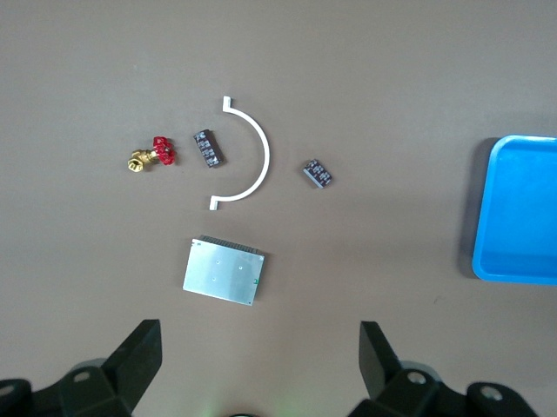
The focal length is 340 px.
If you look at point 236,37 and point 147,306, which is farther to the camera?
point 147,306

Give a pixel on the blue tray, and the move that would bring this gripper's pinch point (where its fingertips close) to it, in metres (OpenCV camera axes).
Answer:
(513, 269), offset (0.449, 0.046, 0.465)

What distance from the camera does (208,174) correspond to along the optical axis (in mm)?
611

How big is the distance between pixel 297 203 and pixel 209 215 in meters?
0.163

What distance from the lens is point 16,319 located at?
65.7 centimetres

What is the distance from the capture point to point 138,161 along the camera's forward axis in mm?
575

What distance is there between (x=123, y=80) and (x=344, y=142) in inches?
15.83

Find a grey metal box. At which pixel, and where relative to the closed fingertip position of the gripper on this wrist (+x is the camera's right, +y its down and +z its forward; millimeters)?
(224, 271), offset (-92, 44, 440)

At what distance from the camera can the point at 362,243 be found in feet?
2.075

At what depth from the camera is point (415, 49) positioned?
0.574m

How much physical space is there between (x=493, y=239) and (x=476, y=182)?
0.377 ft

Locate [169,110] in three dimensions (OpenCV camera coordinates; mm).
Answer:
(-197, -179, 592)

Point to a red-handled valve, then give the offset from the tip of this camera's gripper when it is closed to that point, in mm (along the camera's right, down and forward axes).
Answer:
(152, 155), offset (-212, -160, 416)

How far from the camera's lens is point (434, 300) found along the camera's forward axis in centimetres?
65.1

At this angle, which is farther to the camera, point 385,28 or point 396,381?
point 385,28

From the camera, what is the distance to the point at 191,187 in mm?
615

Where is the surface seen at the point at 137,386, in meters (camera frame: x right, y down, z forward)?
(-0.055, 0.067, 0.129)

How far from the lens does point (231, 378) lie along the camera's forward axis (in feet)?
2.229

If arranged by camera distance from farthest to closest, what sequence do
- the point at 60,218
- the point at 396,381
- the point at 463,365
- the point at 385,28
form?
1. the point at 463,365
2. the point at 60,218
3. the point at 385,28
4. the point at 396,381

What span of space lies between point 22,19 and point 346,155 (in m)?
0.598
